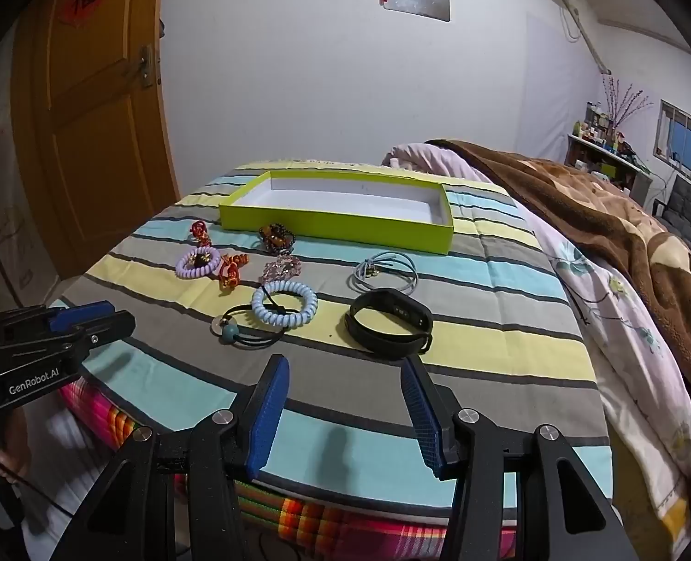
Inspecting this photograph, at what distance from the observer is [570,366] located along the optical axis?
0.171 m

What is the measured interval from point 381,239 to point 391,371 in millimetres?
160

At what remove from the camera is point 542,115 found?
4.672 ft

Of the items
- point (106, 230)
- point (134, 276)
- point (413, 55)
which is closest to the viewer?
point (134, 276)

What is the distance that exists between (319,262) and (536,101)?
214.4cm

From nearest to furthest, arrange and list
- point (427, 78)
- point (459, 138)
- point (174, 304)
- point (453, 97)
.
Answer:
1. point (174, 304)
2. point (427, 78)
3. point (453, 97)
4. point (459, 138)

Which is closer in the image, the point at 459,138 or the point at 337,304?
the point at 337,304

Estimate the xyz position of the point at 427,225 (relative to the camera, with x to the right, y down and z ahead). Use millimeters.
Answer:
(84, -57, 279)

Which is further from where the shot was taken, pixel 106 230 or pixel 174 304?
pixel 106 230

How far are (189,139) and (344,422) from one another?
1510 mm

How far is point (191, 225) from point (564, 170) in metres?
1.184

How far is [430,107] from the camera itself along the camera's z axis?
51.87 inches

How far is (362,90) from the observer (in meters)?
1.205

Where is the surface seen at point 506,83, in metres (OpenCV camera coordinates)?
(1.027, -1.267, 1.261)

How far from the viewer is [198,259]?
0.273m

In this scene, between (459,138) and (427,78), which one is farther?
(459,138)

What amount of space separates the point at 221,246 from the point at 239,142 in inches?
47.46

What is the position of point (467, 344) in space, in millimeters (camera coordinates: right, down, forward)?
(93, 48, 198)

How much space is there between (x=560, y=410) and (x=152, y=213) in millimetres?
1381

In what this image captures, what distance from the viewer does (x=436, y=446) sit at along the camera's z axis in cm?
6.9

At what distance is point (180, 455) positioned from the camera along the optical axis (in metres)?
0.060

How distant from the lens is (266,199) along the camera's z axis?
412 millimetres

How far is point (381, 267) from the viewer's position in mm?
274
